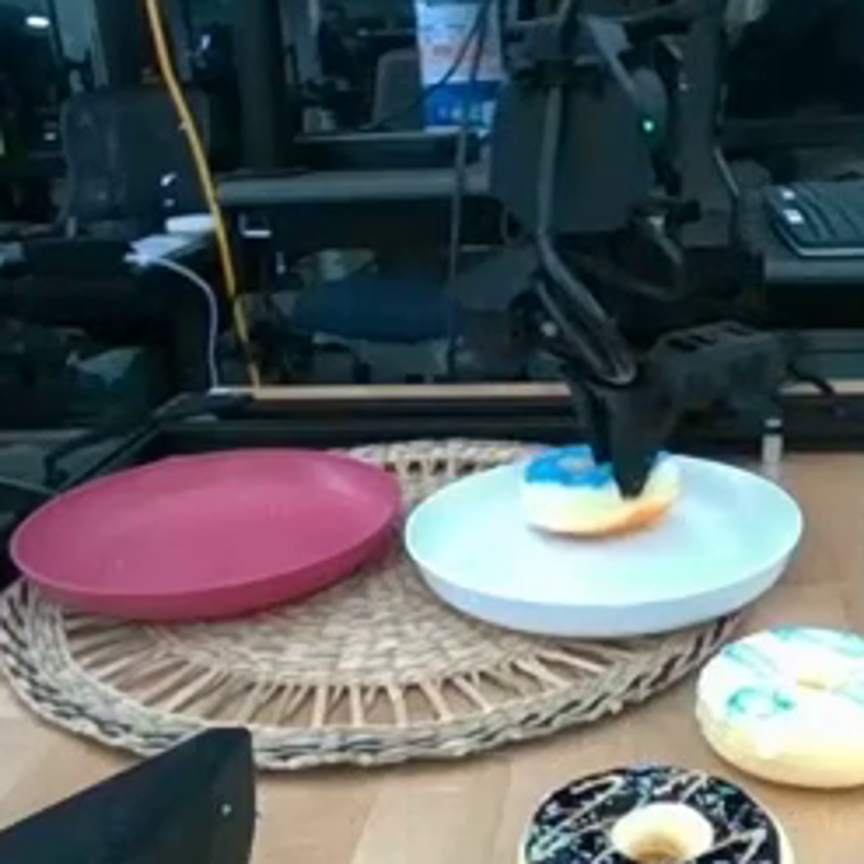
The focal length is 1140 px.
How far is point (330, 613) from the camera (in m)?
0.535
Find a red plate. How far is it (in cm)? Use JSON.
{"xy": [204, 526], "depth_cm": 61.9}
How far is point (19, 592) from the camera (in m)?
0.564
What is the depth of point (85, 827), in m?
0.079
